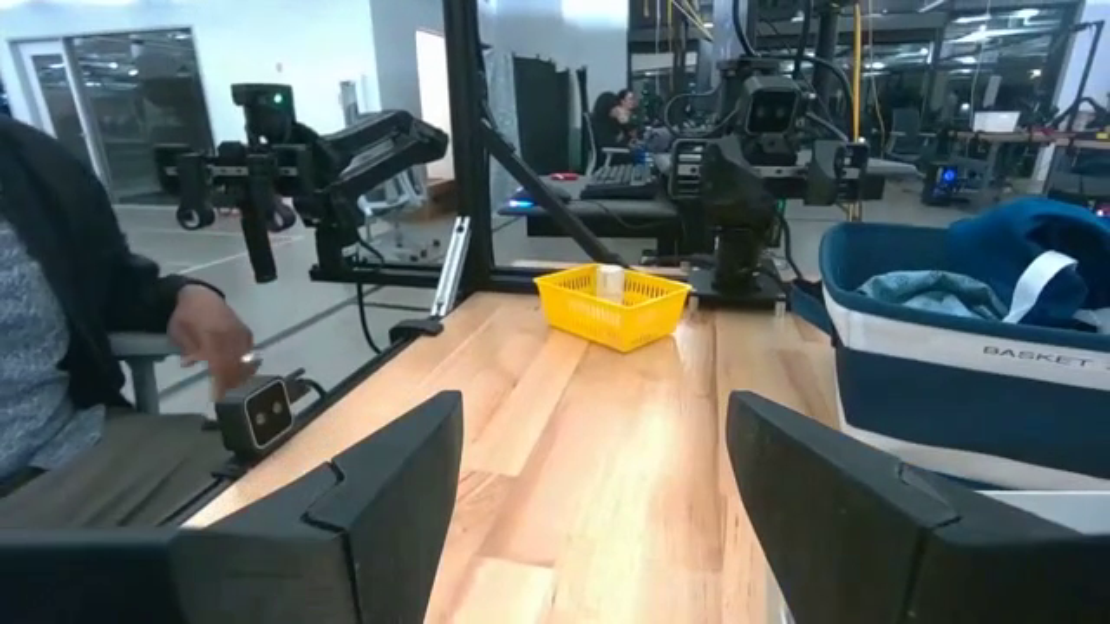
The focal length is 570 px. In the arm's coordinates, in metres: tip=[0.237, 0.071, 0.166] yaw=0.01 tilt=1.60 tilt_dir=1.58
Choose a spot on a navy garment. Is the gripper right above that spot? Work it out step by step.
Navy garment: at (1034, 226)
Where the gripper would land: below the image
Gap right in the image: about 0.276 m
Gap up in the image: about 0.234 m
Image right, in the arm's axes = (cos(yaw), sin(yaw)) = (cos(0.01), sin(0.01)) = (1.000, 0.010)
Image up, in the arm's axes = (-sin(yaw), cos(yaw)) = (-0.010, 1.000)
Move = gap right * image right + gap up * image up = 0.276 * (1.000, 0.010) + 0.234 * (-0.010, 1.000) = (0.274, 0.237) m
New position = tip + move = (0.237, 0.071) + (0.274, 0.237) = (0.511, 0.308) m
Distance to move = sqrt(0.274^2 + 0.237^2) = 0.362 m
Lined up (within 0.02 m)? 0.362 >= 0.02, so no
